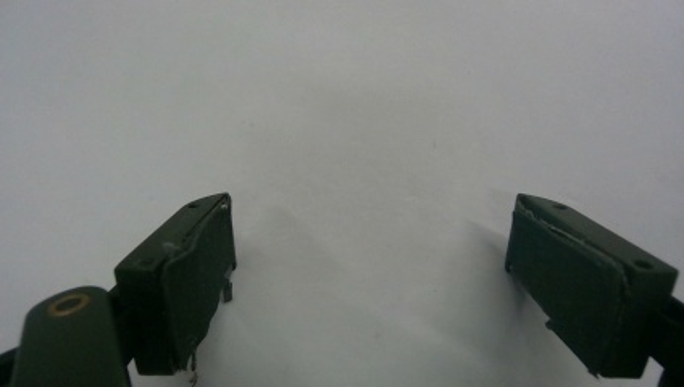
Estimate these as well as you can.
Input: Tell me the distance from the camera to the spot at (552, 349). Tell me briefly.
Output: Around 99 millimetres.
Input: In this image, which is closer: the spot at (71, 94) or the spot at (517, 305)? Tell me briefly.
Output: The spot at (517, 305) is closer to the camera.
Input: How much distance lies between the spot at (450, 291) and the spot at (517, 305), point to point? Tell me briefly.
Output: Around 20 millimetres.
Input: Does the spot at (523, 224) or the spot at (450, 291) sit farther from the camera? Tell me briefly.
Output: It's the spot at (450, 291).
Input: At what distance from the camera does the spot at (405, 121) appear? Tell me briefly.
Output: The camera is 136 millimetres from the spot at (405, 121).
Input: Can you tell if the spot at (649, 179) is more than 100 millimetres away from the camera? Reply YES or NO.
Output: YES
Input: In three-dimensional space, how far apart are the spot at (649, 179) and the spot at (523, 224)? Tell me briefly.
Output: About 80 millimetres.
